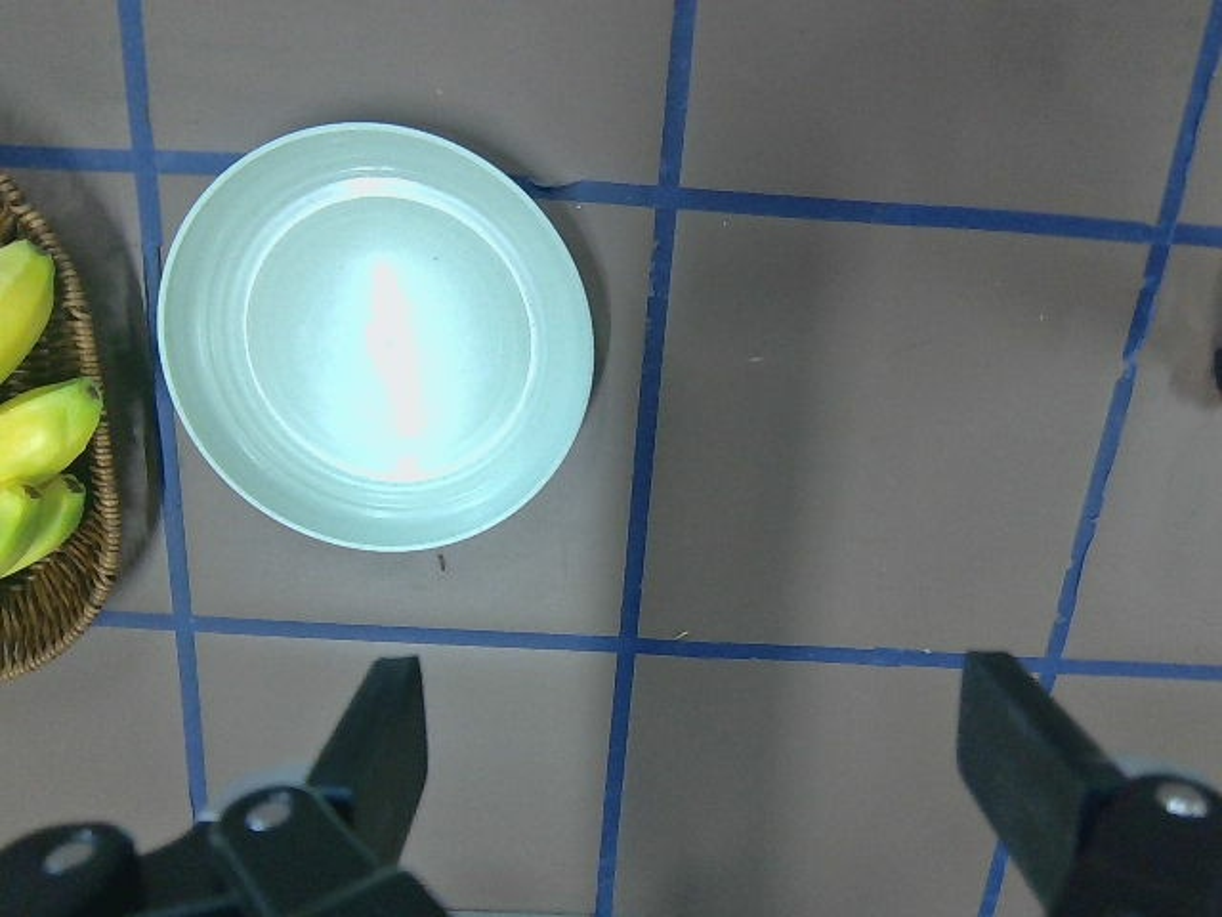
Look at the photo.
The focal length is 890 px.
Query: Set the gripper width for the plate seen at (375, 335): how wide is it, in centimeters?
Result: Probably around 19.4 centimetres.
Query: Tell me the distance from the viewpoint to the plate seen at (375, 335). In centimeters, please.
Result: Looks like 42.3 centimetres.
